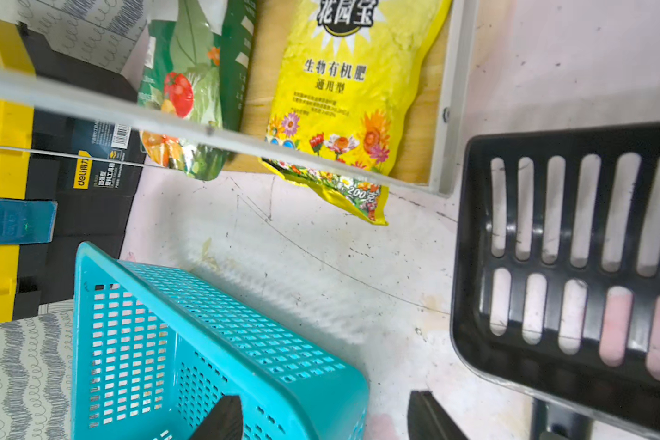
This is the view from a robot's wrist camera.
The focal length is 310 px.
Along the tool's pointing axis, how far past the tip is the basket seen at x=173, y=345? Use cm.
22.5 centimetres

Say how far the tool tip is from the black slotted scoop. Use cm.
14.7 centimetres

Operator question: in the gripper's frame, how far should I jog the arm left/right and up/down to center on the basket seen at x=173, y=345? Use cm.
Left by 18.8 centimetres, then down by 20.3 centimetres

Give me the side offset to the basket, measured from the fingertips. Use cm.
Left by 18.8 centimetres

